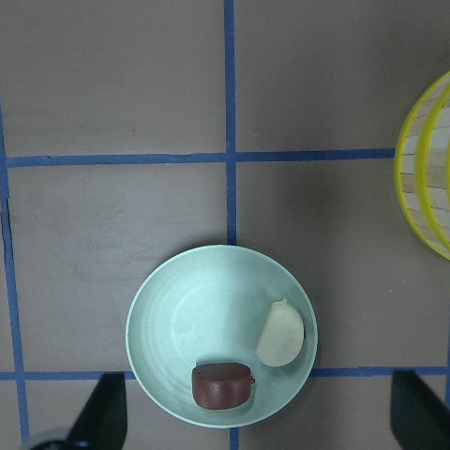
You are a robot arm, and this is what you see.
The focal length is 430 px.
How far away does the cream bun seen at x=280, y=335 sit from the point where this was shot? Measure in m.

0.43 m

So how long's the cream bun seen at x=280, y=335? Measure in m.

0.06 m

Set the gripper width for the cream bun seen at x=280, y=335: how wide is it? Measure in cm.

4 cm

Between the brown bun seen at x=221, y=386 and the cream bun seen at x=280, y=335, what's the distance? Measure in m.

0.08 m

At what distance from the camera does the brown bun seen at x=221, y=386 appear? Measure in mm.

439 mm

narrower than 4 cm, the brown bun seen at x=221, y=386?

No

